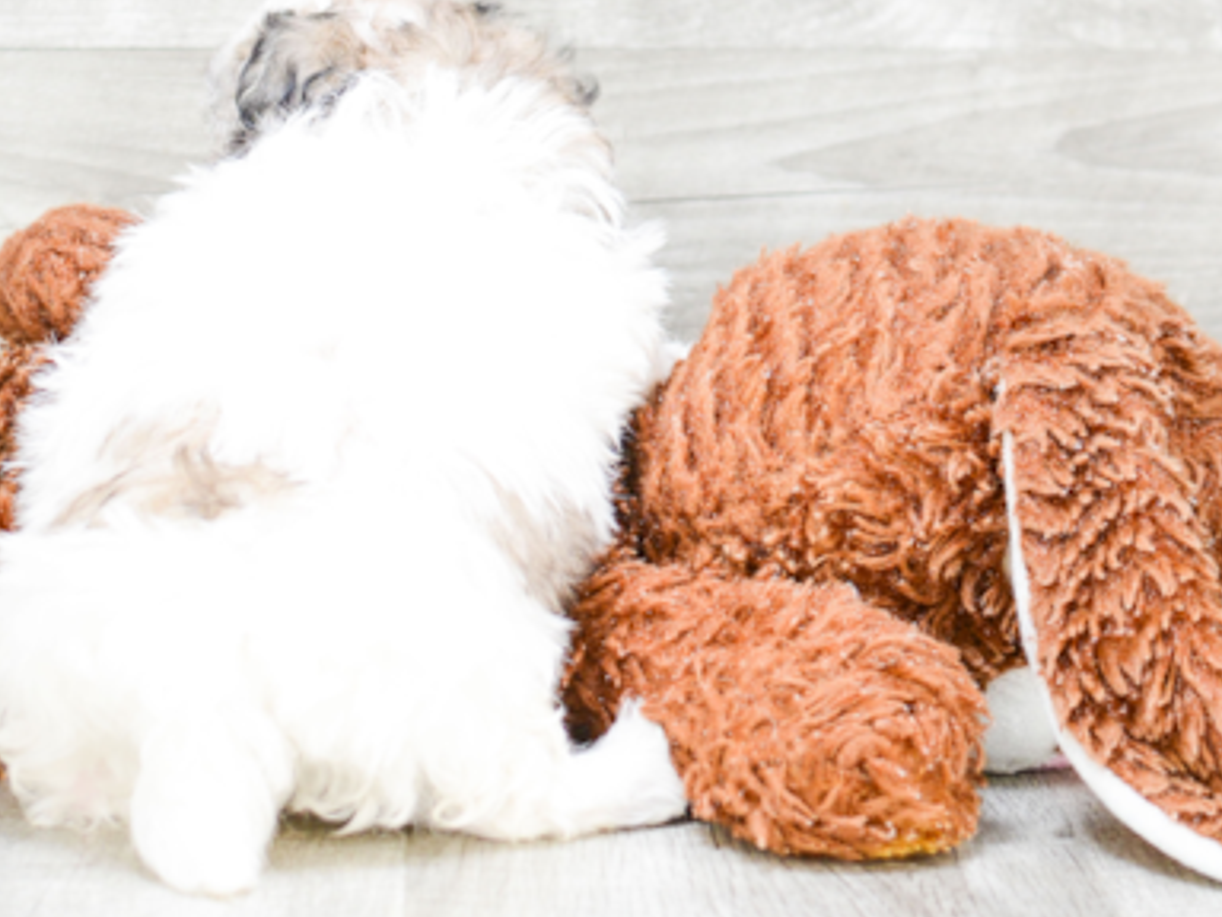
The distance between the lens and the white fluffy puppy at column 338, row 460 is 66.5 centimetres.
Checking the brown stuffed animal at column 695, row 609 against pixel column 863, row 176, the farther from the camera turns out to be pixel column 863, row 176.
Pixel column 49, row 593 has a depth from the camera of 65.5 centimetres.
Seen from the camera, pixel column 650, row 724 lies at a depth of 68.8 centimetres.
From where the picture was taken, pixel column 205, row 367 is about 67.9 centimetres away.
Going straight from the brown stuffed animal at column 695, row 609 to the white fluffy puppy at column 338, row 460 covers 8.2 centimetres.
